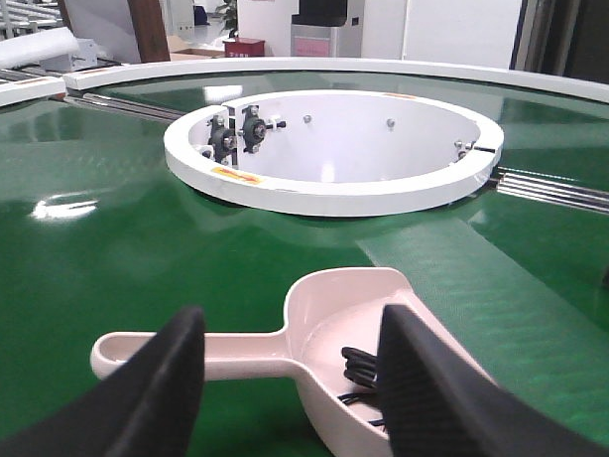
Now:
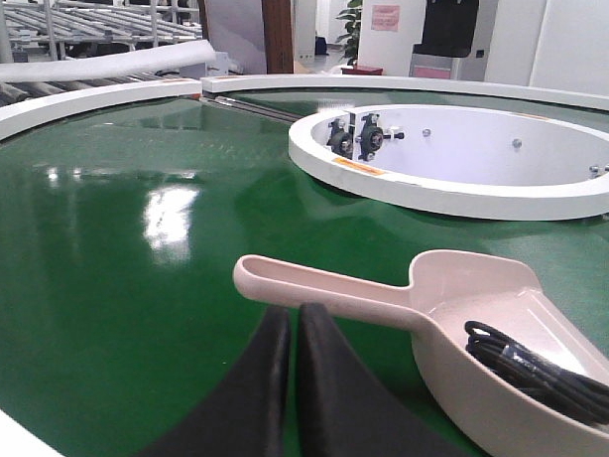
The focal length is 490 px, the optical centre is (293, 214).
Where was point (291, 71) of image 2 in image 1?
[166, 55]
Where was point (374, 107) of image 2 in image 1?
[253, 98]
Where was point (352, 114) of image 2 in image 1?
[231, 108]
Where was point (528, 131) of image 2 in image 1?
[399, 111]
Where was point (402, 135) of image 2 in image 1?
[284, 124]
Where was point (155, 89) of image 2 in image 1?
[11, 94]
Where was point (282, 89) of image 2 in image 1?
[157, 79]
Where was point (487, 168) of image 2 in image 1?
[367, 148]
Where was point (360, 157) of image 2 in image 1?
[245, 150]
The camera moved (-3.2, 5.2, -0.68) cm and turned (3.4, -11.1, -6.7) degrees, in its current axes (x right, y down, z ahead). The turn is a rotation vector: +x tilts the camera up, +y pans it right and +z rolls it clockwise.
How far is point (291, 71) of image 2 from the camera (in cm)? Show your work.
In image 1: (166, 55)
Lens distortion: small
Without the rotation = (166, 55) rotated by (-3.4, 11.1, 6.7) degrees = (281, 83)
Parallax in y = 83 - 71 = 12 px
Pixels from centre = 83 - 214 = -131 px
Depth = (focal length · move down - pixels from centre · move ahead) / parallax = (490 · 5.2 - (-131) · (-0.68)) / 12 = (2548 - 89.08) / 12 = 2458.92 / 12 = 204.9 cm
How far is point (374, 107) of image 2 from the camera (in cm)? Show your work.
In image 1: (253, 98)
Lens distortion: small
Without the rotation = (253, 98) rotated by (-3.4, 11.1, 6.7) degrees = (360, 129)
Parallax in y = 129 - 107 = 22 px
Pixels from centre = 129 - 214 = -85 px
Depth = (focal length · move down - pixels from centre · move ahead) / parallax = (490 · 5.2 - (-85) · (-0.68)) / 22 = (2548 - 57.8) / 22 = 2490.2 / 22 = 113.2 cm
